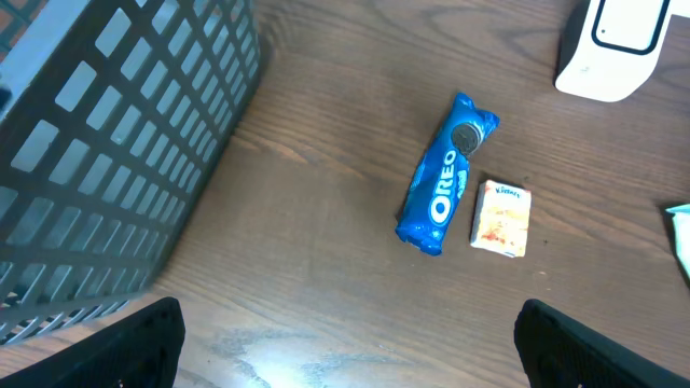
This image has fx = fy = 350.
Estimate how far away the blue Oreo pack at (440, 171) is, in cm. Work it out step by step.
Actual size ≈ 6.0 cm
Edge pixels: (419, 162), (466, 183)
Size in pixels = √((466 - 419)² + (183 - 162)²) = 51 px
Depth = focal length · actual size / size in pixels = 350 · 6.0 / 51 = 41.2 cm
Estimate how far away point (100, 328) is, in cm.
37.2
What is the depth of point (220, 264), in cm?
39.2
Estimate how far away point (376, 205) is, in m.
0.410
